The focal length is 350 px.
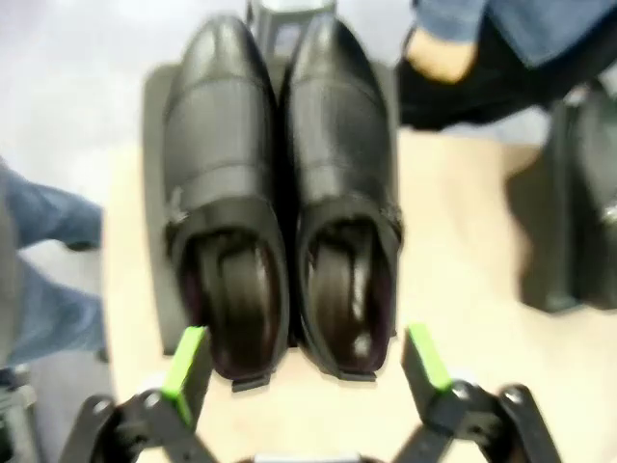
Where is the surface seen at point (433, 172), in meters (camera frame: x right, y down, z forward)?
(0.152, -0.078, 0.401)

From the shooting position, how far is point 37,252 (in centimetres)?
103.0

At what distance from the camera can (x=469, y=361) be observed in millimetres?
372

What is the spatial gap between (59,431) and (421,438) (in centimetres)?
155.3

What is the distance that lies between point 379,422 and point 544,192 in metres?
0.324

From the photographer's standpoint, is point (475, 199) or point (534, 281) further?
point (475, 199)

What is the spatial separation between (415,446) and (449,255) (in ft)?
1.119

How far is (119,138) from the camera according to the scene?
112.7 cm

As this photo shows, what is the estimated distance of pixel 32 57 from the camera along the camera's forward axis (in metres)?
1.134

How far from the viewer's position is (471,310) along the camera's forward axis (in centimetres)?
38.1

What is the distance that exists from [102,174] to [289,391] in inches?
44.18

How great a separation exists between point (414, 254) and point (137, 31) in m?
1.484

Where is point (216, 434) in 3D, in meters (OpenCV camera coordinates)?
(-0.100, 0.215, 0.331)

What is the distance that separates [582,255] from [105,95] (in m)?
1.504

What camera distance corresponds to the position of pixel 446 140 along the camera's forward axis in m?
0.412

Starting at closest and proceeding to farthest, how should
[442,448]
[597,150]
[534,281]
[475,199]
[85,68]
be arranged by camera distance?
[442,448] → [597,150] → [534,281] → [475,199] → [85,68]

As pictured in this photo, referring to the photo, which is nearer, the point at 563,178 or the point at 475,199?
the point at 563,178

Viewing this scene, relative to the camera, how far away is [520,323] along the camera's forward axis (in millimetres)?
386

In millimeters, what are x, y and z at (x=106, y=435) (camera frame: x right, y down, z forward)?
(-59, 58, 79)

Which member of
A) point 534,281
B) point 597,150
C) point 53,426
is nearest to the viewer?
point 597,150

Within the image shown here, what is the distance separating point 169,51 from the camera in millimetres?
1195

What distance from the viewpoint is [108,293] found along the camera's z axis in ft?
1.126
